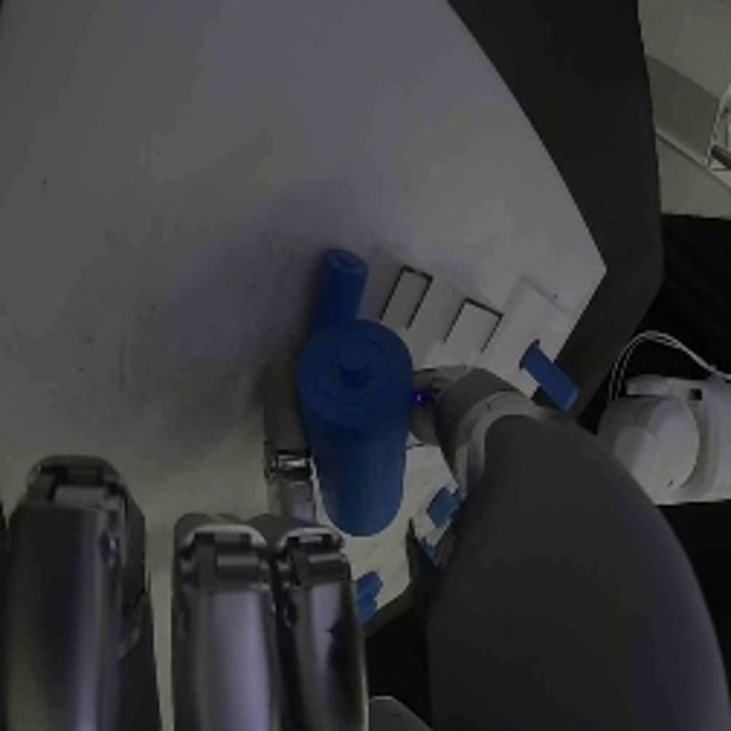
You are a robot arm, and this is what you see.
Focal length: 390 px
**Which is the far one, the spot at pixel (x=561, y=346) or the spot at pixel (x=555, y=277)?**
the spot at pixel (x=561, y=346)

**How far apart are the spot at pixel (x=561, y=346) and the spot at pixel (x=335, y=355) in real space, point to point? Measure in cm. No need to be exact.**
~28 centimetres

**Is the spot at pixel (x=335, y=355) less than 9 centimetres from the camera? (yes/no)**
no

